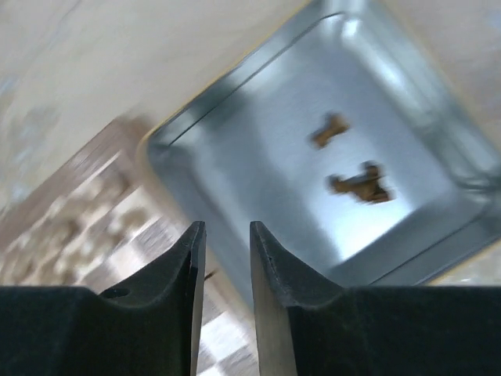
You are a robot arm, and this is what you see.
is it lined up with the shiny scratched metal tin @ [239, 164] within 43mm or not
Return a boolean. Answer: False
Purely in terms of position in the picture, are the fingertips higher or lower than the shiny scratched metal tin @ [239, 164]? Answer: Lower
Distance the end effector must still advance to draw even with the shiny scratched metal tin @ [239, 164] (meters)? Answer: 0.105
